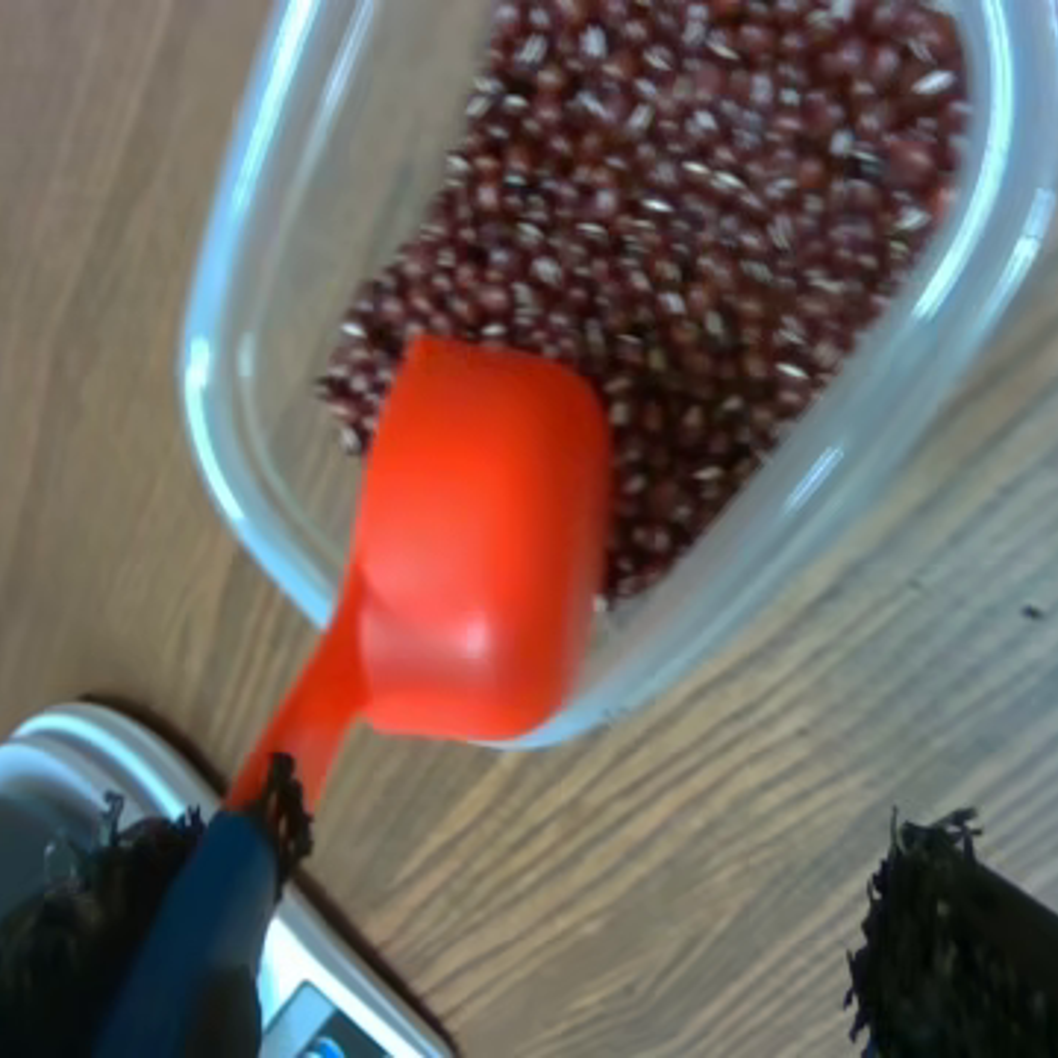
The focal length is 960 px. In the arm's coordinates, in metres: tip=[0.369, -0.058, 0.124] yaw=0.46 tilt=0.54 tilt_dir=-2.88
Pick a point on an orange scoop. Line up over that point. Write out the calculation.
Orange scoop: at (454, 645)
Spot straight below the gripper: (876, 518)
Error right in the picture: about -0.044 m
Error up in the picture: about -0.003 m
Picture right, in the arm's axes = (cos(yaw), sin(yaw)) = (cos(0.46), sin(0.46)) = (0.896, 0.444)
Picture up, in the arm's axes = (-sin(yaw), cos(yaw)) = (-0.444, 0.896)
Move = error right * picture right + error up * picture up = -0.044 * (0.896, 0.444) + (-0.003) * (-0.444, 0.896) = (-0.038, -0.022) m
Target = tip + move = (0.369, -0.058) + (-0.038, -0.022) = (0.331, -0.080) m
Distance to move = sqrt((-0.038)^2 + (-0.022)^2) = 0.044 m
Already lined up (within 0.02 m)? 0.044 >= 0.02, so no
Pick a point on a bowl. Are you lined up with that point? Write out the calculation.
Bowl: at (348, 119)
Spot straight below the gripper: (876, 518)
Error right in the picture: about -0.087 m
Error up in the picture: about 0.079 m
Picture right, in the arm's axes = (cos(yaw), sin(yaw)) = (cos(0.46), sin(0.46)) = (0.896, 0.444)
Picture up, in the arm's axes = (-sin(yaw), cos(yaw)) = (-0.444, 0.896)
Move = error right * picture right + error up * picture up = -0.087 * (0.896, 0.444) + 0.079 * (-0.444, 0.896) = (-0.113, 0.032) m
Target = tip + move = (0.369, -0.058) + (-0.113, 0.032) = (0.256, -0.026) m
Distance to move = sqrt((-0.113)^2 + 0.032^2) = 0.117 m
Lined up (within 0.02 m)? 0.117 >= 0.02, so no
